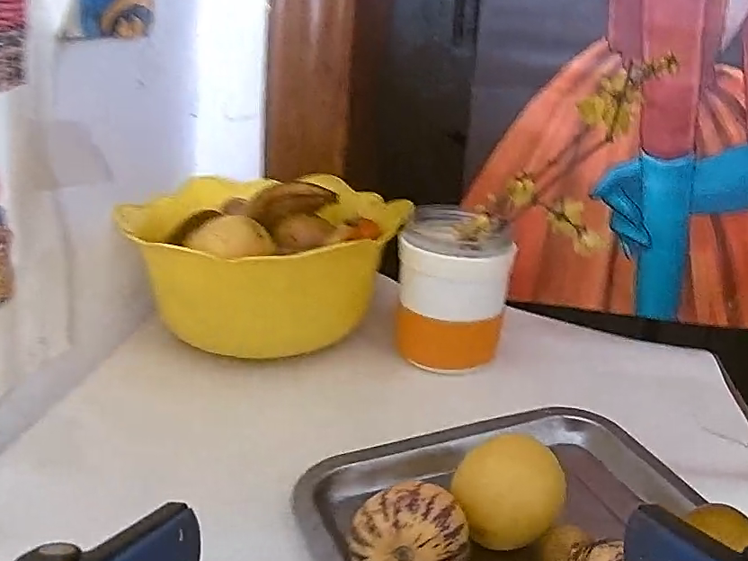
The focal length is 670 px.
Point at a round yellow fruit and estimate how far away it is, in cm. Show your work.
Pixel: (508, 490)
Endpoints: (486, 440), (535, 542)
Apparent size = √((535 - 486)² + (542 - 440)²) = 113 px
Physical size ≈ 5.4 cm
Distance from the camera = focal length · physical size / apparent size = 670 · 5.4 / 113 = 32.0 cm
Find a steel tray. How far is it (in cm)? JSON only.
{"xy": [632, 454], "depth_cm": 36.7}
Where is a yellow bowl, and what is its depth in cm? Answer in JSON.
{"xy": [263, 288], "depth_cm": 40.4}
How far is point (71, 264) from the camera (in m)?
0.395
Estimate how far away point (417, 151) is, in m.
0.759
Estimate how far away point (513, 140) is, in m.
0.744
